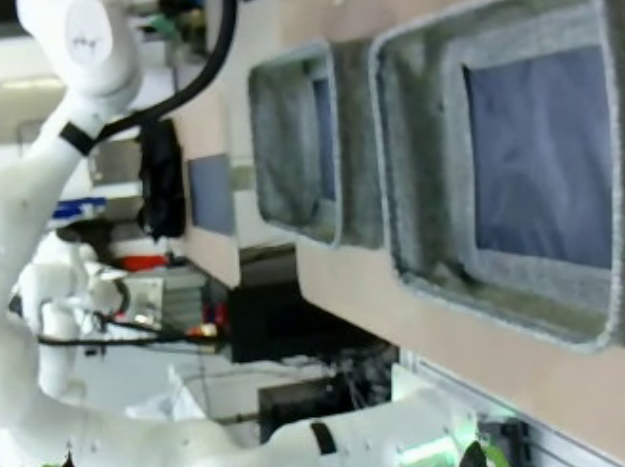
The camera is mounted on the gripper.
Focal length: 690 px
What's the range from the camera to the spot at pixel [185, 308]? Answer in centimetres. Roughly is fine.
235 cm, roughly.

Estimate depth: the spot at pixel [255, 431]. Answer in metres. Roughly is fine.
It's 2.99 m away.

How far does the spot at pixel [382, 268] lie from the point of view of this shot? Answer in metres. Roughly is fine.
Looks like 0.82 m.

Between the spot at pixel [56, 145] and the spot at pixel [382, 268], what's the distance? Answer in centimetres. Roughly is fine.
approx 40 cm

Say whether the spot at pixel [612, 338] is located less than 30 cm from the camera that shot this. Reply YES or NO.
NO

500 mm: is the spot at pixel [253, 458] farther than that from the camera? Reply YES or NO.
YES

